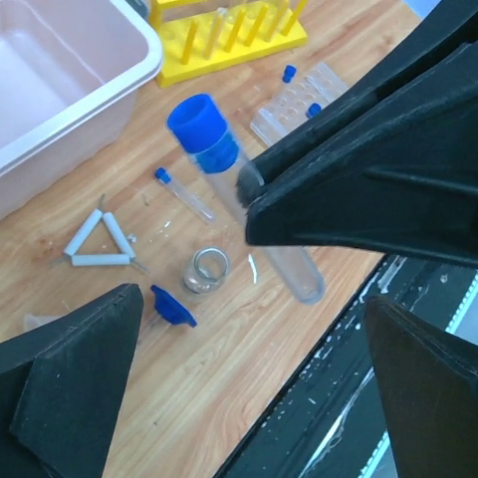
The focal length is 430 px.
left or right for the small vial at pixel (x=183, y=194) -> left
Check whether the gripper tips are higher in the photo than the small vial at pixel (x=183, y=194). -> no
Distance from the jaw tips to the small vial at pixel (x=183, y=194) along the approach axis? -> 271 mm
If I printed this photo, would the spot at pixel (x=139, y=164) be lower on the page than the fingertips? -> no
